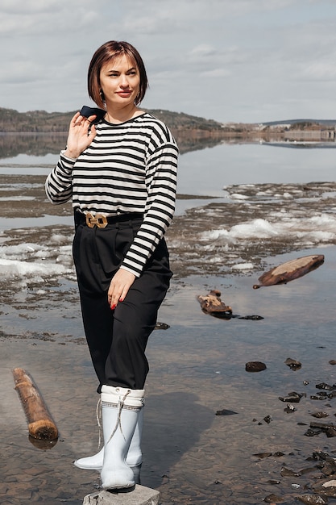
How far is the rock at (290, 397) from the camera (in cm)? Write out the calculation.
Edge pixels: (278, 397), (301, 398)
Actual size ~ 15.9 cm
Apparent size = sqrt((301 - 278)**2 + (398 - 397)**2) = 23 px
Focal length ~ 820 px
Depth = focal length * actual size / apparent size = 820 * 15.9 / 23 = 566.9 cm
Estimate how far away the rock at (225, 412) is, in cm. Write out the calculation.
Edge pixels: (215, 413), (238, 413)
Actual size ~ 15.4 cm
Apparent size = 238 - 215 = 23 px
Depth = focal length * actual size / apparent size = 820 * 15.4 / 23 = 549.0 cm
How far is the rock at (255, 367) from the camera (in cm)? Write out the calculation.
Edge pixels: (244, 367), (266, 367)
Actual size ~ 17.3 cm
Apparent size = 266 - 244 = 22 px
Depth = focal length * actual size / apparent size = 820 * 17.3 / 22 = 644.8 cm
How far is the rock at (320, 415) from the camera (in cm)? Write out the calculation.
Edge pixels: (311, 415), (328, 414)
Actual size ~ 11.4 cm
Apparent size = sqrt((328 - 311)**2 + (415 - 414)**2) = 17 px
Depth = focal length * actual size / apparent size = 820 * 11.4 / 17 = 549.9 cm
